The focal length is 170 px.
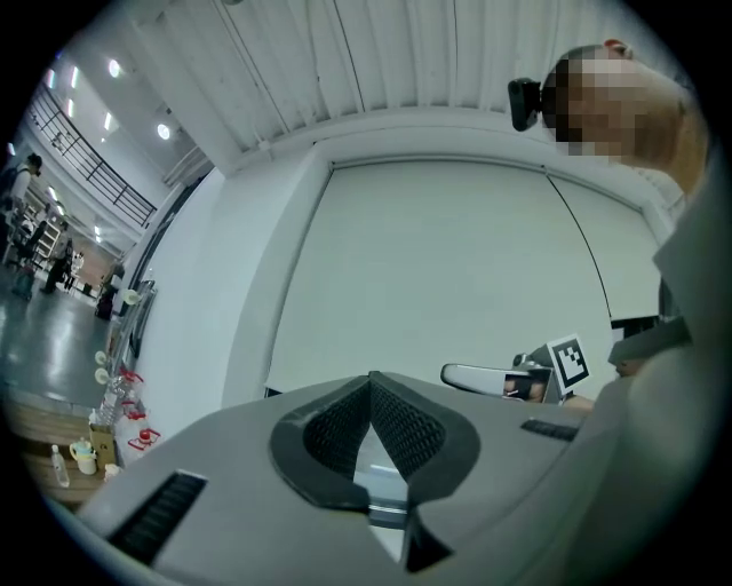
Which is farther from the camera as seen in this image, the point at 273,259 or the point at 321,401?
the point at 273,259

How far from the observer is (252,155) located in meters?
1.07

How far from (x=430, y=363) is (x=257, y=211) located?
107.7 centimetres

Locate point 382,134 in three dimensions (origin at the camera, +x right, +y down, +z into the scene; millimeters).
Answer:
(103, -1029, 891)

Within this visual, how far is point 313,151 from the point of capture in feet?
3.07

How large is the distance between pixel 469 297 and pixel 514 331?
215 millimetres

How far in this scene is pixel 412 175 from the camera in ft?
2.98

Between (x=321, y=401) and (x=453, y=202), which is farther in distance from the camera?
(x=453, y=202)

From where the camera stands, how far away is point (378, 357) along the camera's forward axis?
0.60 meters

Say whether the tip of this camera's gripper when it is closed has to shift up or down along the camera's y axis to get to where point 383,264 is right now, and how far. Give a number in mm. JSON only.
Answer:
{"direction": "up", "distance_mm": 169}

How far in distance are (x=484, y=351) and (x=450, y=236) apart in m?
0.50

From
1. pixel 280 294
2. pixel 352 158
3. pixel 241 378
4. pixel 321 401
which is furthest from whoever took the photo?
pixel 352 158

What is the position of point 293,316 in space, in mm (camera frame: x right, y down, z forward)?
(-329, 110, 735)

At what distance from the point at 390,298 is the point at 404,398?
0.60 meters

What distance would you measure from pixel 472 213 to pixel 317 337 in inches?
36.34

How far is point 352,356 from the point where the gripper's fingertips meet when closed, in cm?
54.5

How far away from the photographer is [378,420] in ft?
0.30

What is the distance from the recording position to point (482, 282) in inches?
23.89

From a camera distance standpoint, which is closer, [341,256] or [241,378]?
[241,378]

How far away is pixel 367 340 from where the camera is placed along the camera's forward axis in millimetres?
629

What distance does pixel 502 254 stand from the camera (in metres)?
0.62

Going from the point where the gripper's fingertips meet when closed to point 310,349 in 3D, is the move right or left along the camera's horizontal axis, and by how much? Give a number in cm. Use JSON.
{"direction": "left", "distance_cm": 23.6}

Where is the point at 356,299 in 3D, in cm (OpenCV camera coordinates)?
(-4.3, 3.0, 70.0)

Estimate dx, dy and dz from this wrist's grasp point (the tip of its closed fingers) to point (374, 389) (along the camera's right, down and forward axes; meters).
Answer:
(-0.003, 0.005, -0.016)

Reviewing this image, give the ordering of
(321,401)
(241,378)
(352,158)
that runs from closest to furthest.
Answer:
(321,401) → (241,378) → (352,158)

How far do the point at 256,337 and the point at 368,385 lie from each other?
68.6 cm

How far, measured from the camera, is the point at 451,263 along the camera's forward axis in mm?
663
